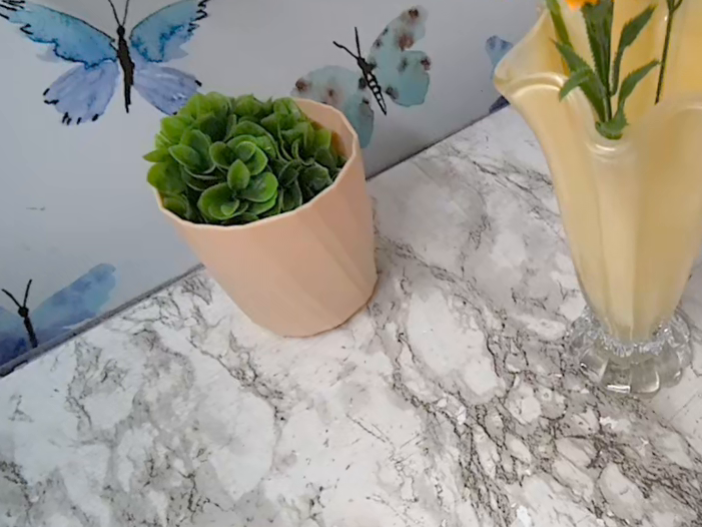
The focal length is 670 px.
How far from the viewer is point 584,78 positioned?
10.11 inches

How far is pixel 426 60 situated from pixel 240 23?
0.178 metres

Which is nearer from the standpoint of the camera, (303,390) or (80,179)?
(303,390)

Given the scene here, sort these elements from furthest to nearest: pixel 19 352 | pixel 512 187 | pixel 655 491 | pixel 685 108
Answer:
pixel 19 352, pixel 512 187, pixel 655 491, pixel 685 108

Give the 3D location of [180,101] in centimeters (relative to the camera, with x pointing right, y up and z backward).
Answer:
(-12.8, 12.2, -65.0)

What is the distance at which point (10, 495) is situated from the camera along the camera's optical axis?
52.8 centimetres

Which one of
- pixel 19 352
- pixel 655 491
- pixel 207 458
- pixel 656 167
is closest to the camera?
pixel 656 167

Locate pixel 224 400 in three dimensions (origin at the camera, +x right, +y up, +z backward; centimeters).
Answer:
(-8.4, -9.5, -53.6)

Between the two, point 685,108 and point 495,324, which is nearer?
point 685,108

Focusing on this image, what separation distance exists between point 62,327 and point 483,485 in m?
0.427

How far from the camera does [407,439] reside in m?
0.467

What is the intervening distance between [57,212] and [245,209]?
0.758ft

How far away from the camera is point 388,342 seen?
53.1 centimetres

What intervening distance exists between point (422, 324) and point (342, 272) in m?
0.072

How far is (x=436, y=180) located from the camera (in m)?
0.645

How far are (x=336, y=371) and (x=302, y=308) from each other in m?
0.050

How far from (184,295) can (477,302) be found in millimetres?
244

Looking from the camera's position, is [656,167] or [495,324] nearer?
[656,167]

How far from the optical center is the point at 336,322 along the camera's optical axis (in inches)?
21.32

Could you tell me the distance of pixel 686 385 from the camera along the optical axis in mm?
431

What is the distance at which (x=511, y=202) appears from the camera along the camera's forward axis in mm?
602

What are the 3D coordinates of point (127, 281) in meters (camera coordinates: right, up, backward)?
(-0.187, -0.020, -0.704)

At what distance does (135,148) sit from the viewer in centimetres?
65.3
